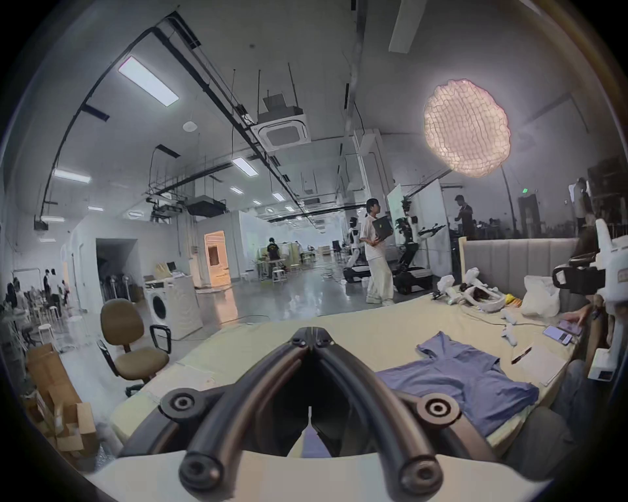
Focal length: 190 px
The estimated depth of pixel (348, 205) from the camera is 25.4 feet.
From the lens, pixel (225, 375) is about 2.0 feet away.
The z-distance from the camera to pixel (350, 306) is 9.0 feet.
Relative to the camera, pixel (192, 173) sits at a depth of 20.0 feet.
